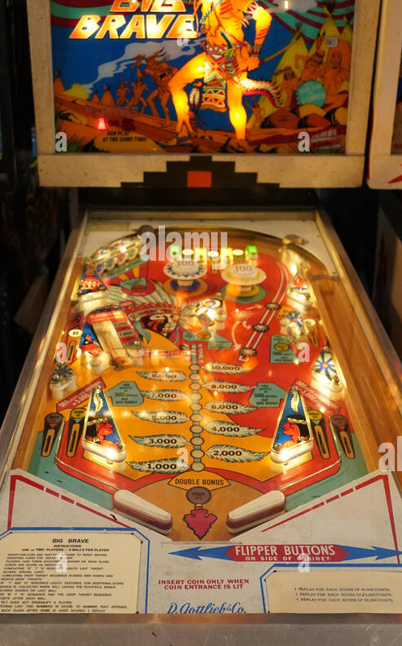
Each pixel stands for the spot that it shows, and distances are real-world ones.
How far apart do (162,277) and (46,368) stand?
0.49 meters

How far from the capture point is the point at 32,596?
104cm

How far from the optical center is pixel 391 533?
46.0 inches

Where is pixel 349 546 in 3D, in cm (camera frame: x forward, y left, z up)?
(115, -22, -34)

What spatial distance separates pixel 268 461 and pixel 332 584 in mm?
288

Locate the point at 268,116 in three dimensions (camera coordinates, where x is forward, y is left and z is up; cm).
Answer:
(194, -18, 55)

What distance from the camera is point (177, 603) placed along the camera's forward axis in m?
1.04

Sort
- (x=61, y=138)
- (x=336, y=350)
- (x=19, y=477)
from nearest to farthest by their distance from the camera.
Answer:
(x=19, y=477)
(x=336, y=350)
(x=61, y=138)

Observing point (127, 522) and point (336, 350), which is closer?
point (127, 522)

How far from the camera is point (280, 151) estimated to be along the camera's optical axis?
197 cm

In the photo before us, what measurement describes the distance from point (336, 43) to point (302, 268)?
1.90 feet

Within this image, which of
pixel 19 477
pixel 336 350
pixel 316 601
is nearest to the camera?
pixel 316 601

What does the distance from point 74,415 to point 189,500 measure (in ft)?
1.02

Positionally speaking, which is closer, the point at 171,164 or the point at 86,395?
the point at 86,395

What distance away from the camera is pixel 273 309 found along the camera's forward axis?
5.80 feet

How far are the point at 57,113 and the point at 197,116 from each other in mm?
370

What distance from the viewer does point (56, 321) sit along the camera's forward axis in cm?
166

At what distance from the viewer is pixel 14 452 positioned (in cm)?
130

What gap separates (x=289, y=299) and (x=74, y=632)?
1017 mm

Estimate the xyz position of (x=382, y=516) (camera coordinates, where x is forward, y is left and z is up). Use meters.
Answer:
(1.20, -0.29, -0.31)

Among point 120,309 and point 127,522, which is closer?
point 127,522

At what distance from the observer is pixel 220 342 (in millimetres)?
1648

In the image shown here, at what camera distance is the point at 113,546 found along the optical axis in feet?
3.74
